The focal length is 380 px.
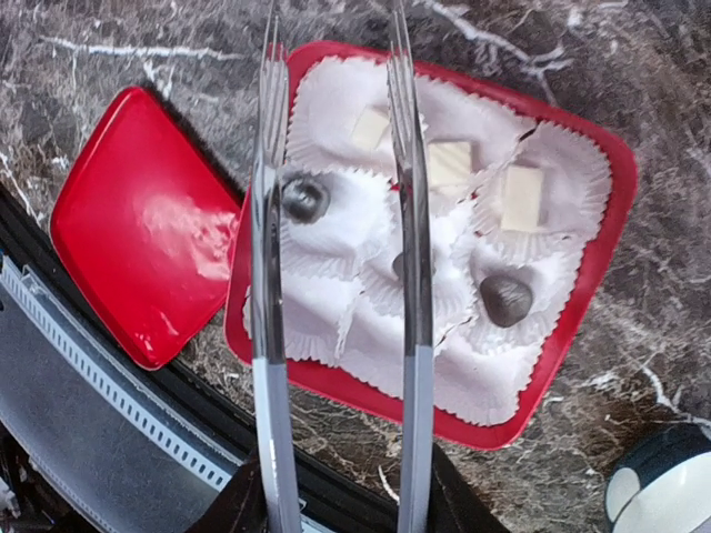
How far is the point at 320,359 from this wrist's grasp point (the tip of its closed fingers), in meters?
0.14

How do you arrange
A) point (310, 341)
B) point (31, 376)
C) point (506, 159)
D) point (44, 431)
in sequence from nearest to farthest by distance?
point (506, 159) → point (310, 341) → point (31, 376) → point (44, 431)

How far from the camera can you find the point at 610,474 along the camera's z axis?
237 millimetres

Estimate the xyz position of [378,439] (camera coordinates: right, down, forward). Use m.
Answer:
(0.026, 0.134, 0.276)

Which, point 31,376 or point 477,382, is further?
point 31,376

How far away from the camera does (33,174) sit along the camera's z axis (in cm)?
30.4

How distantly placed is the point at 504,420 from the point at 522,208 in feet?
0.42

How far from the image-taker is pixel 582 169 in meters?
0.18

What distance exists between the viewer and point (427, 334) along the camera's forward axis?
0.07m

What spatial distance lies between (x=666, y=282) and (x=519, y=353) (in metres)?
0.12

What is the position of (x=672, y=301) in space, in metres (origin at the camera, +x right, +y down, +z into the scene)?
(0.229, 0.024, 0.197)

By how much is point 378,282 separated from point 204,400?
197 mm

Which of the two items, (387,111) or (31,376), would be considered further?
(31,376)

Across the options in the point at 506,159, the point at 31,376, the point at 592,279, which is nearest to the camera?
the point at 592,279

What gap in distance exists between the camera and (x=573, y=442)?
0.783 ft

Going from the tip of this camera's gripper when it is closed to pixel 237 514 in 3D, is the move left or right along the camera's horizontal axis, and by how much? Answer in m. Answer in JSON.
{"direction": "left", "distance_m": 0.021}

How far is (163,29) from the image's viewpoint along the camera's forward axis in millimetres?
234

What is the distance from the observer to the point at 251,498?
2.66 inches

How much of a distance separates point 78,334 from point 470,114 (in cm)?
41.1

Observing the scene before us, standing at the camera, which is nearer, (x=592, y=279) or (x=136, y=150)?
(x=592, y=279)

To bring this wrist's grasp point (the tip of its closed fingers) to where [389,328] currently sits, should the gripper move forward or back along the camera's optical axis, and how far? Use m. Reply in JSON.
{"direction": "forward", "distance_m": 0.133}

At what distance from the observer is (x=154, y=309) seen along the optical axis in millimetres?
295

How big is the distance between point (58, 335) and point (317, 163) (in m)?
0.37

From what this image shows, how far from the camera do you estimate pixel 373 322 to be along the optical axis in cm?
22.8

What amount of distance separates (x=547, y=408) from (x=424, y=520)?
21.6cm

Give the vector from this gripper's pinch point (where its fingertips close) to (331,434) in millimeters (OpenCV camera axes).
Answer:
(-11, 82, 191)

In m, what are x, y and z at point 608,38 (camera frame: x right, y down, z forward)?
(0.165, -0.144, 0.169)
